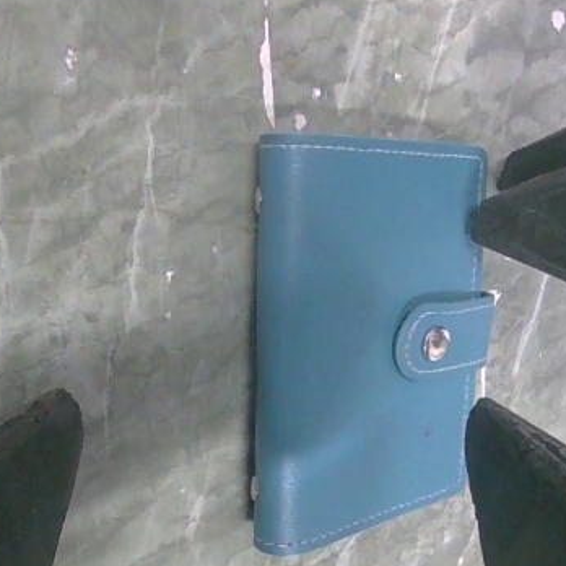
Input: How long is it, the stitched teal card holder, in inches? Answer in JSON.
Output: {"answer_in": 4.1}
